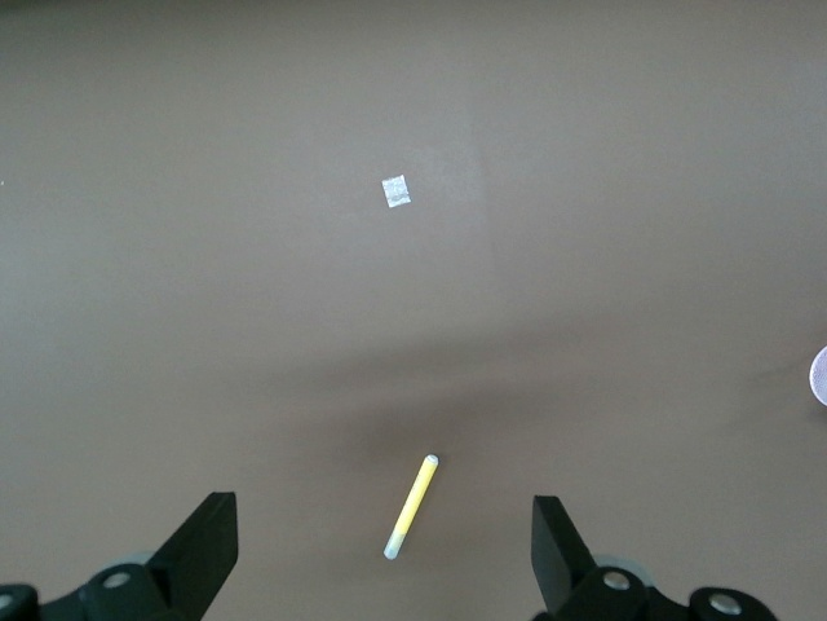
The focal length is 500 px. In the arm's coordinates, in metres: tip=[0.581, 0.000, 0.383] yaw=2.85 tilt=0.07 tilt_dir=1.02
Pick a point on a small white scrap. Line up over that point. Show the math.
Small white scrap: pixel (394, 186)
Going straight down, the gripper lands at: (414, 319)
Gap right in the image ≈ -0.018 m
Gap up in the image ≈ 0.142 m
Image right, in the arm's axes = (cos(yaw), sin(yaw)) = (cos(2.85), sin(2.85)) = (-0.958, 0.287)
Image up, in the arm's axes = (-sin(yaw), cos(yaw)) = (-0.287, -0.958)
Move = gap right × image right + gap up × image up = -0.018 × (-0.958, 0.287) + 0.142 × (-0.287, -0.958) = (-0.024, -0.141) m
Target = tip + move = (0.581, 0.000) + (-0.024, -0.141) = (0.557, -0.141) m
Distance to move = √((-0.024)² + (-0.141)²) = 0.143 m
Lined up to begin with (within 0.02 m)? 0.143 ≥ 0.02, so no
